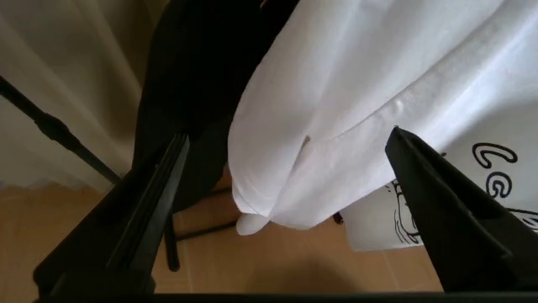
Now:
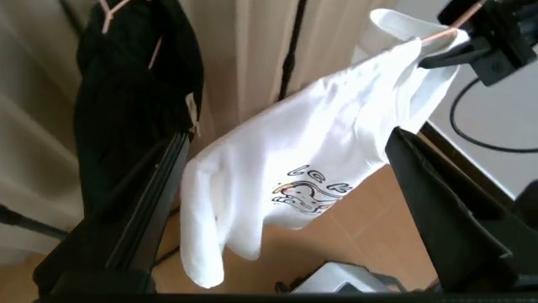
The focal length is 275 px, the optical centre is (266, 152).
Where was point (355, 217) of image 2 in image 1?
[413, 266]
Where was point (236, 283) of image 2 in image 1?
[259, 287]
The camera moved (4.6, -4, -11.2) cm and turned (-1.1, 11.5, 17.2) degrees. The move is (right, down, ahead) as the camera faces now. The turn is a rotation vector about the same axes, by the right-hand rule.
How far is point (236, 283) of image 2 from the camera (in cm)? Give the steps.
Same point in image 1: (259, 287)
Lens distortion: small
With the camera's turn undone = (259, 287) rotated by (1.1, -11.5, -17.2) degrees = (244, 286)
Shift in x = 244 - 236 = 8 px, too small to triangulate
Estimated depth ≈ 120.1 cm
